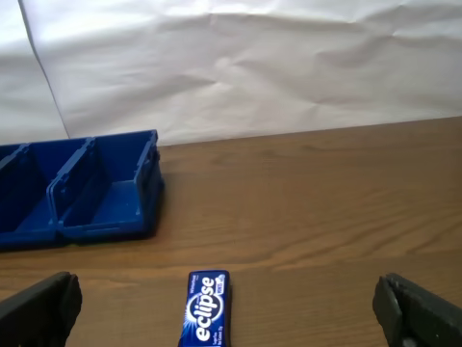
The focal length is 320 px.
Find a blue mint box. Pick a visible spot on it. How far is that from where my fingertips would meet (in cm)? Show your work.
Where the fingertips would meet: at (232, 273), depth ≈ 9.9 cm
Blue mint box: at (206, 329), depth ≈ 24.6 cm
Ahead = object depth − fingertip depth = 24.6 − 9.9 = 14.7 cm
Right of the fingertips ≈ -2.0 cm
Down from the fingertips ≈ 8.9 cm
Total distance = √(ahead² + right² + down²) = √(14.7² + (-2.0)² + 8.9²) = 17.3 cm
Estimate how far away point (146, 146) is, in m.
0.42
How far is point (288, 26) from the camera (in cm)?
52.7
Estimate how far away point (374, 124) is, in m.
0.63
